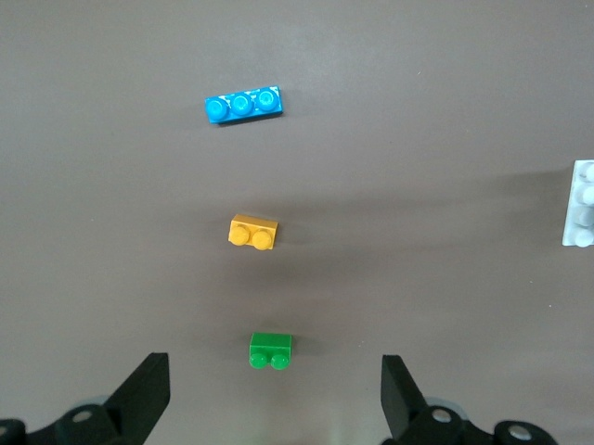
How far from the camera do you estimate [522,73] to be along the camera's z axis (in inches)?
18.79

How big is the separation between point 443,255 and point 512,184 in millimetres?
141

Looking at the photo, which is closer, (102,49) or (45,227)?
(102,49)

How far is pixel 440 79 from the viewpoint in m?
0.48

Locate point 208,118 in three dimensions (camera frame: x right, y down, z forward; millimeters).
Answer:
(-125, -149, 492)

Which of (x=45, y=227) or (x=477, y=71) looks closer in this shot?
(x=477, y=71)

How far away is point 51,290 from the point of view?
0.56 meters

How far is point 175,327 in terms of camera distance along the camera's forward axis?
0.58 meters

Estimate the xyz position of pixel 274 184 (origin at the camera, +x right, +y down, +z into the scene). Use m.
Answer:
(-0.037, -0.060, 0.518)

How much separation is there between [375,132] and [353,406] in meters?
0.46

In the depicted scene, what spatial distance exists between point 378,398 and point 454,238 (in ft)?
1.00

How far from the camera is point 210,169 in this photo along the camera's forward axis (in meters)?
0.51

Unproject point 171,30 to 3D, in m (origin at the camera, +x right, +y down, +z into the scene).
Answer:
(-0.167, -0.255, 0.462)

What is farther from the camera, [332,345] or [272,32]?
[332,345]

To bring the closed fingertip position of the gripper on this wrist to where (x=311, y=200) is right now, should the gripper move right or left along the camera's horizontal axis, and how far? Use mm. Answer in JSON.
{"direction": "right", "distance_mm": 27}

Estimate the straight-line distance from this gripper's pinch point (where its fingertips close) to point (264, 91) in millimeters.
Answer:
355

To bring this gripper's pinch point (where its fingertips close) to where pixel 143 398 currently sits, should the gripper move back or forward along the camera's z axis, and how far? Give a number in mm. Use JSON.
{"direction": "back", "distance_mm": 40}

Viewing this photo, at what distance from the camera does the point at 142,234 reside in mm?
537

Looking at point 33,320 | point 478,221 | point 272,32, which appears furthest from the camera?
point 33,320

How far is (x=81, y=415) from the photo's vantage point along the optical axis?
101 mm

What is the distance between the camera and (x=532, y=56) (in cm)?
47.2

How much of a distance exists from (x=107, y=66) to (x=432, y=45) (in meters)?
0.43

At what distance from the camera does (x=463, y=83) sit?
48.1 cm

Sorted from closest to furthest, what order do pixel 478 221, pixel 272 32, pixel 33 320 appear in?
pixel 272 32, pixel 478 221, pixel 33 320

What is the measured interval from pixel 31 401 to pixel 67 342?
0.465 feet

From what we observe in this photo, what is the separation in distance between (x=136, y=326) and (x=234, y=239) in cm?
24.5

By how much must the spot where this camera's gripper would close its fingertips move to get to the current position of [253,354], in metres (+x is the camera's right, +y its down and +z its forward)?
(-0.059, 0.132, 0.379)
